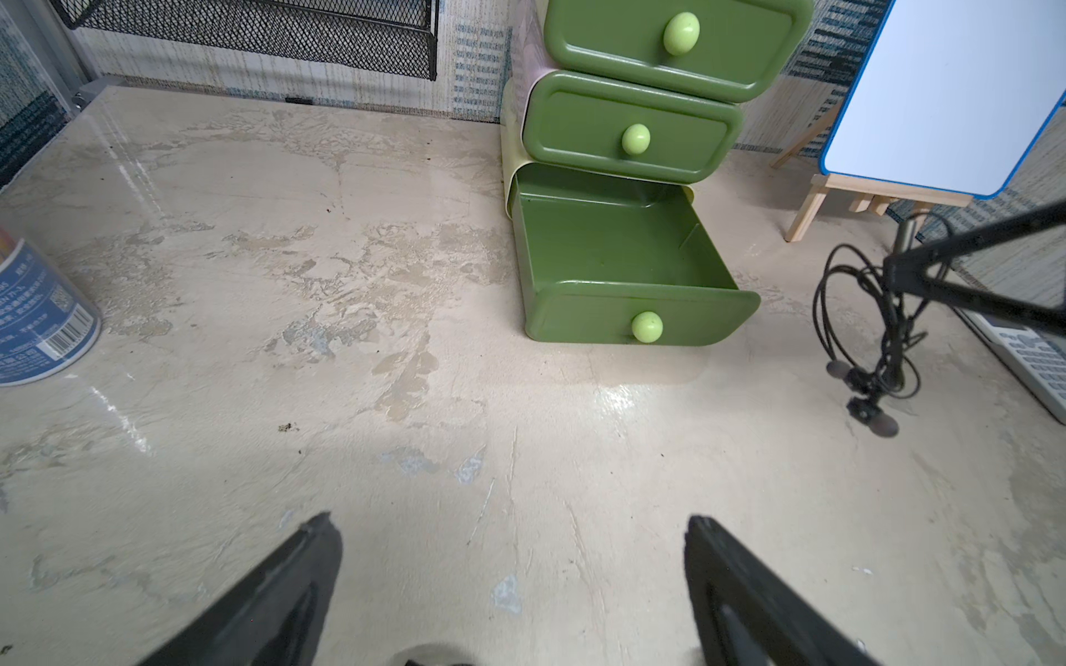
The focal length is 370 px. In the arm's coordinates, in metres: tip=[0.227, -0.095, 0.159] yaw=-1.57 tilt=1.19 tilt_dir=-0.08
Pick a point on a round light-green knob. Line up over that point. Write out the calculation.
Round light-green knob: at (683, 29)
Where the gripper would land: (463, 605)
Gap right in the picture ≈ 0.108 m
Gap up in the picture ≈ 0.288 m
Picture right, in the arm's axes = (cos(yaw), sin(yaw)) = (cos(-1.57), sin(-1.57)) = (0.001, -1.000)
Picture up, in the arm's axes = (-sin(yaw), cos(yaw)) = (1.000, 0.001)
Move = gap right × picture right + gap up × picture up = 0.108 × (0.001, -1.000) + 0.288 × (1.000, 0.001) = (0.288, -0.108) m
Goal = tip + move = (0.227, -0.095) + (0.288, -0.108) = (0.515, -0.203) m
Length of the move = √(0.288² + (-0.108)²) = 0.308 m
Lined up before moving (within 0.02 m)? 0.308 ≥ 0.02, so no
